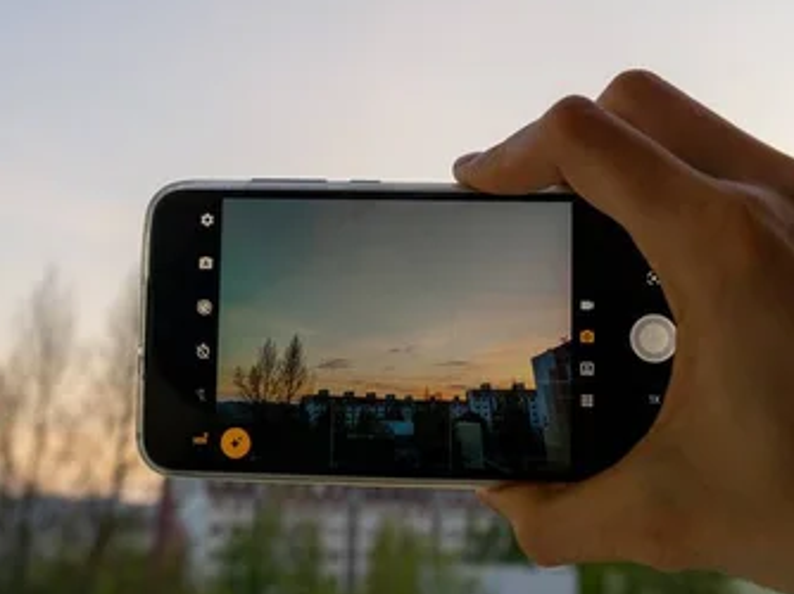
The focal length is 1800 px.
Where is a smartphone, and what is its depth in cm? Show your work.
Position in the image: (395, 333)
Opposite edges: (148, 324), (671, 348)
Apparent span = √((671 − 148)² + (348 − 324)²) = 524 px
Physical span ≈ 13.3 cm
Distance from the camera = focal length × physical span / apparent span = 1800 × 13.3 / 524 = 45.7 cm
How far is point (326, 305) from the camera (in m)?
0.46
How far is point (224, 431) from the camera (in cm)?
45.2
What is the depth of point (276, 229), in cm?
46.7
